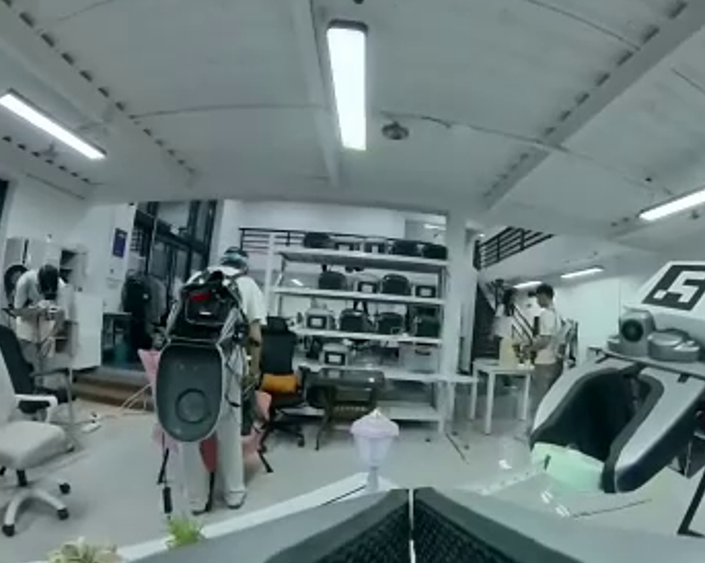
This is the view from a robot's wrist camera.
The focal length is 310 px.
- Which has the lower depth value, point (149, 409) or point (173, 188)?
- Looks like point (149, 409).
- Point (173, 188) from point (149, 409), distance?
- About 2.89 m.
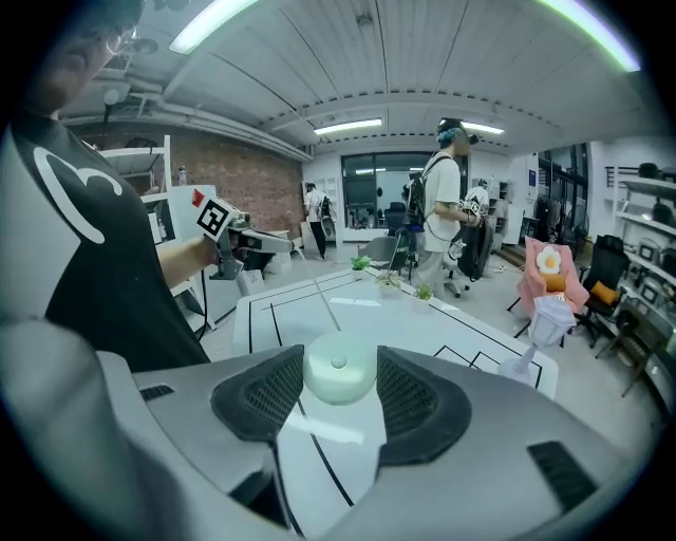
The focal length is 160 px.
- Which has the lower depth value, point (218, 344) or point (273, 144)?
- Looks like point (218, 344).
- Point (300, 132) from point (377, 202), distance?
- About 2.78 m.
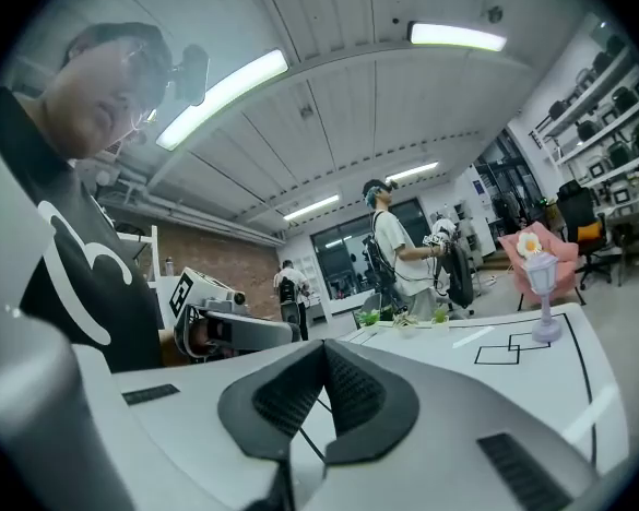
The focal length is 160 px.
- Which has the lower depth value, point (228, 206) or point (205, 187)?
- Looks like point (205, 187).
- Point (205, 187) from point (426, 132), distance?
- About 3.93 m.
